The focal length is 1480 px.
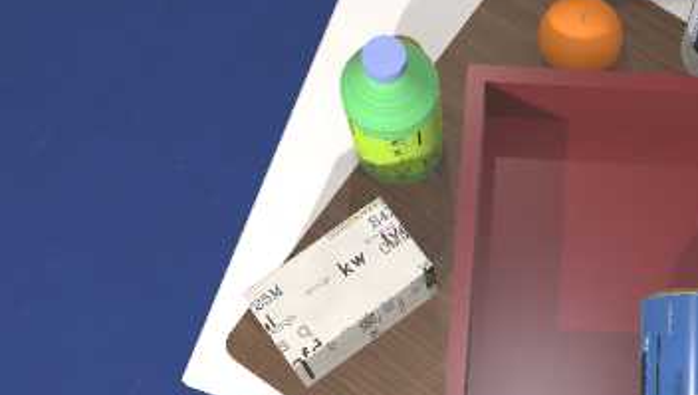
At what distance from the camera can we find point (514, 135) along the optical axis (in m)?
1.137

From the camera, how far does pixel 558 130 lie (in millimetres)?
1135

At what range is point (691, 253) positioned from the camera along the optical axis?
3.592ft

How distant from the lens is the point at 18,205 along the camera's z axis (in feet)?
6.652

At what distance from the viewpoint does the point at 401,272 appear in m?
1.036

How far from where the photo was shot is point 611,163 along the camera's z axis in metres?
1.122

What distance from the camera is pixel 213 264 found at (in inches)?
77.80

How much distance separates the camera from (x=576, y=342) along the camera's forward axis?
3.554ft
